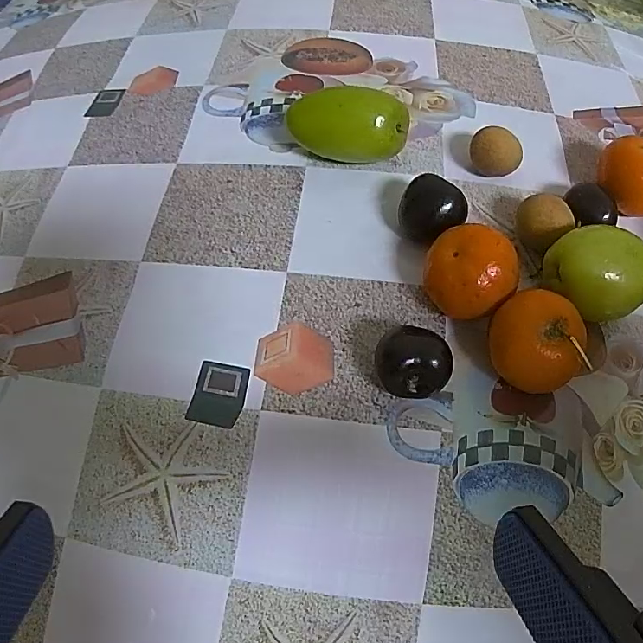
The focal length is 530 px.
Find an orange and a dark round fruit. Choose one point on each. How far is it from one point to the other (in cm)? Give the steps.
Orange: pixel (473, 262), depth ≈ 18.1 cm
Dark round fruit: pixel (411, 356), depth ≈ 17.7 cm
Gap in the image plane ≈ 4.2 cm
Depth gap = 18.1 − 17.7 = 0.4 cm
Distance = √(gap in the image plane² + depth gap²) = √(4.2² + 0.4²) = 4.2 cm
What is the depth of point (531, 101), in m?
0.25
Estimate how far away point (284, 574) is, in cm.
17.2
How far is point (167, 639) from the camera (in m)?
0.17
